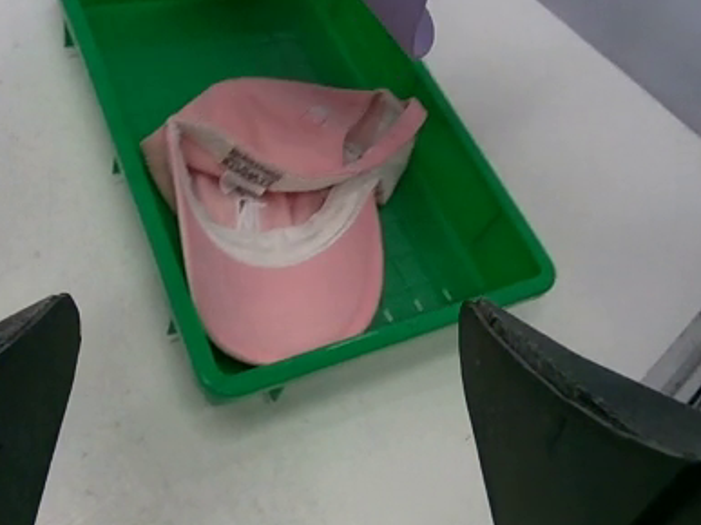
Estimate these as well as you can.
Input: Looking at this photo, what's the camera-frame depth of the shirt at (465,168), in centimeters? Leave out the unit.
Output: shirt not found
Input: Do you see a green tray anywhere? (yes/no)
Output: yes
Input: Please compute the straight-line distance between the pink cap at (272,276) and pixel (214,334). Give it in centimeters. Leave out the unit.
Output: 7.6
